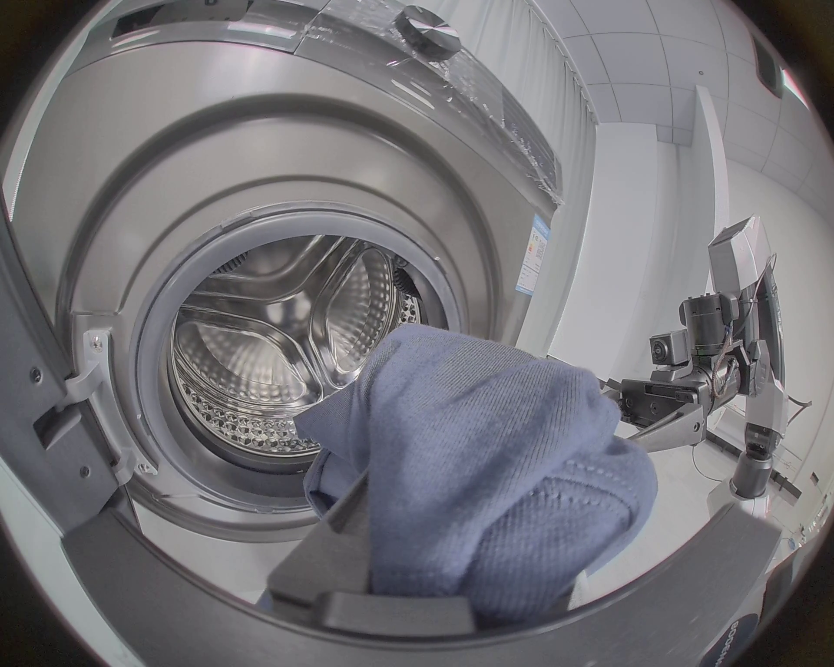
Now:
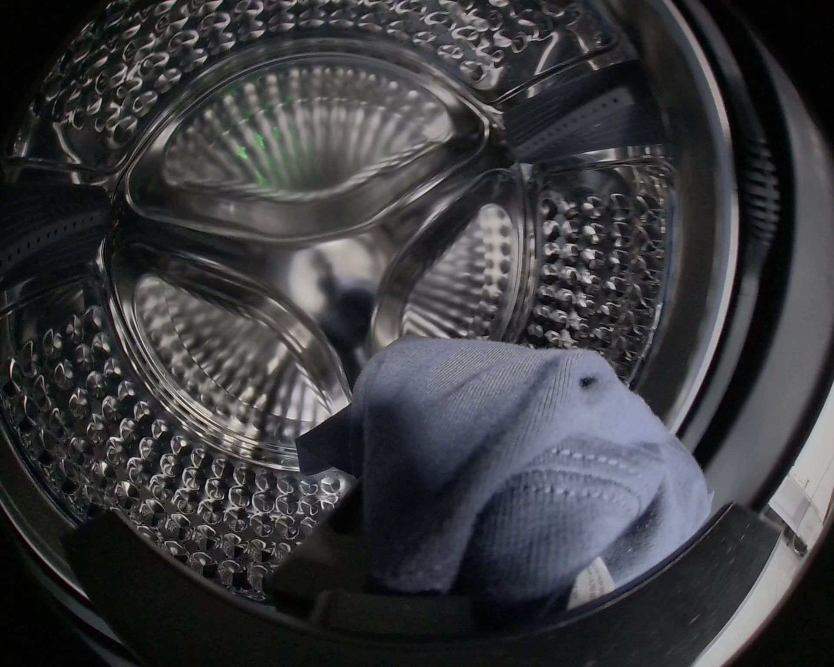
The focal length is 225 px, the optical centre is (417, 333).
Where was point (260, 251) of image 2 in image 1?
[254, 305]
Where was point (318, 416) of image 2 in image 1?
[292, 381]
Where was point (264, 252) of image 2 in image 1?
[256, 305]
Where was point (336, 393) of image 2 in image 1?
[299, 366]
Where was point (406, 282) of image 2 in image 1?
[323, 307]
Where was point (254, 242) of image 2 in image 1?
[250, 301]
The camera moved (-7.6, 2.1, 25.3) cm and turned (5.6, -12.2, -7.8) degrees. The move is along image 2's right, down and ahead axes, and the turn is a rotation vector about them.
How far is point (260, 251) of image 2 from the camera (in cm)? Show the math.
Match in image 1: (254, 305)
Lens distortion: too large to triangulate
Depth by eye ≈ 15.9 cm
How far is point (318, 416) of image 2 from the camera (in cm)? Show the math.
Match in image 1: (292, 381)
Lens distortion: too large to triangulate
Depth by eye ≈ 23.8 cm
